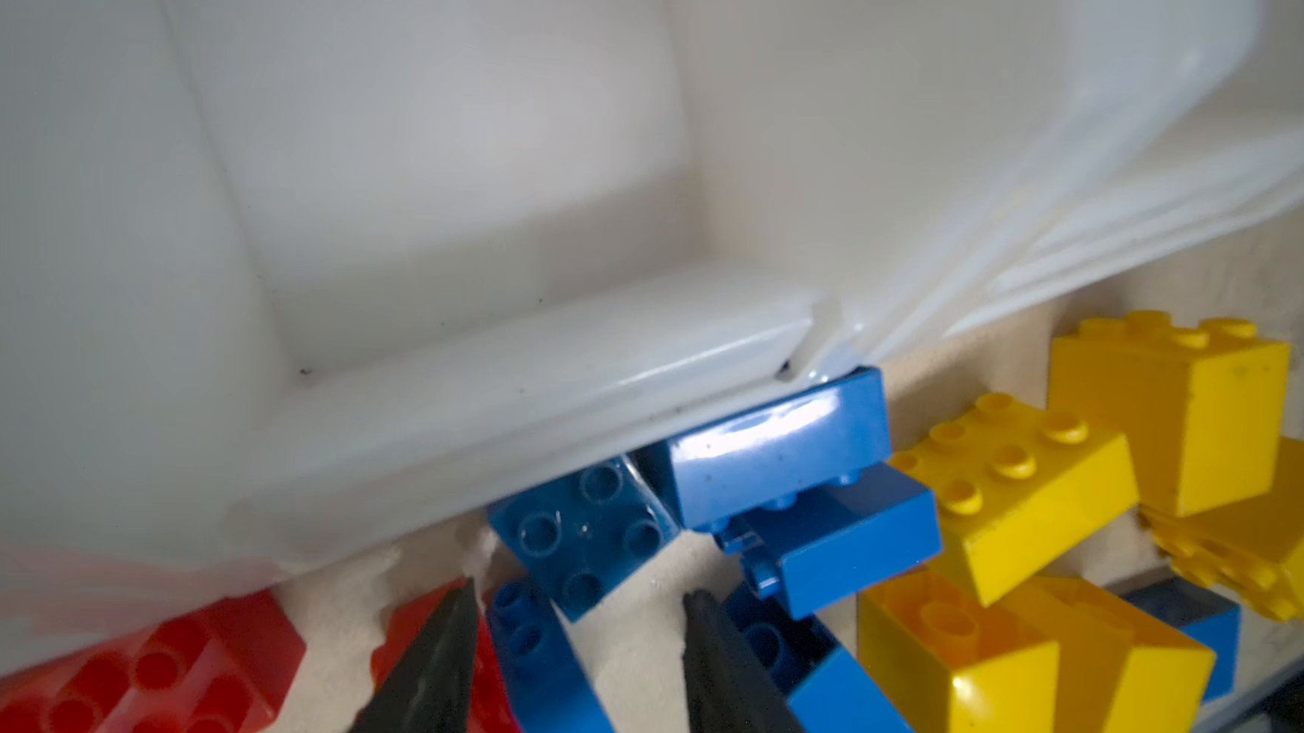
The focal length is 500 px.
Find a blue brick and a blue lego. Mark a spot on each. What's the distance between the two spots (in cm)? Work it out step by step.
Blue brick: at (559, 714), depth ≈ 9.5 cm
Blue lego: at (753, 458), depth ≈ 10.0 cm
Offset across the image ≈ 5.8 cm
Depth offset = 10.0 - 9.5 = 0.5 cm
Total distance = √(offset across the image² + depth offset²) = √(5.8² + 0.5²) = 5.8 cm
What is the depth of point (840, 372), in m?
0.097
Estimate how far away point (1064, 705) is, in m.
0.142
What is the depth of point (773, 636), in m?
0.128
